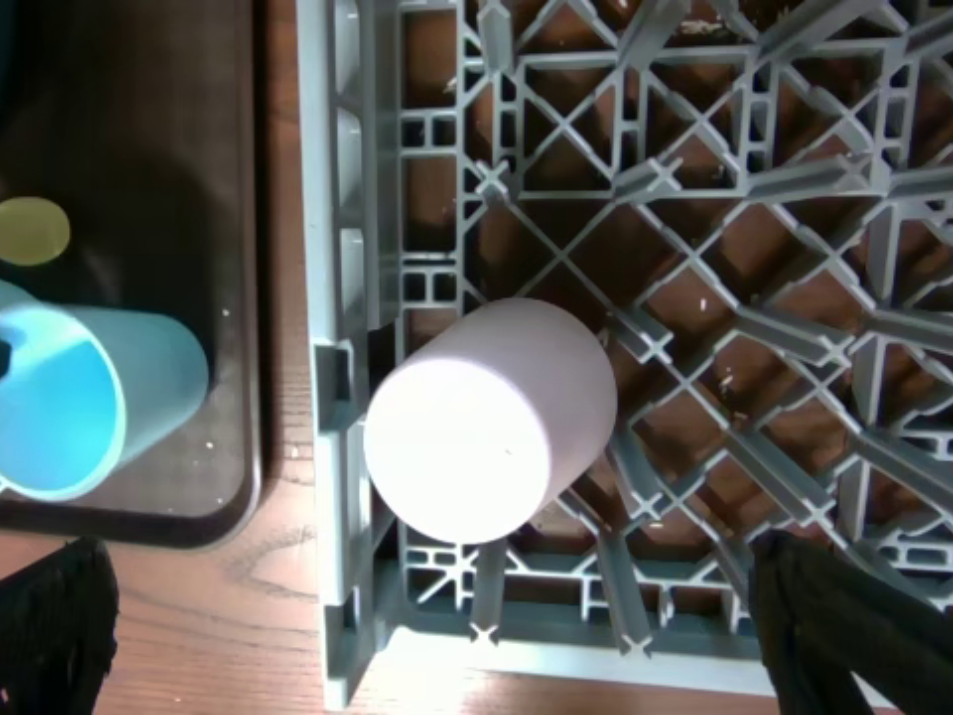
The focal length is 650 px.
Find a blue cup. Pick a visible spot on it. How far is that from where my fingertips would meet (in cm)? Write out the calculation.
Where the fingertips would meet: at (417, 590), depth: about 9.5 cm
Blue cup: at (92, 408), depth: about 30.1 cm
Forward = object depth - fingertip depth = 30.1 - 9.5 = 20.6 cm
Right of the fingertips: about -15.3 cm
Down from the fingertips: about -0.9 cm
Total distance = sqrt(forward^2 + right^2 + down^2) = sqrt(20.6^2 + (-15.3)^2 + (-0.9)^2) = 25.7 cm
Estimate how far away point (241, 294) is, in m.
0.317
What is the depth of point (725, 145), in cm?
25.5
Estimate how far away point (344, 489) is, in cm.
22.5
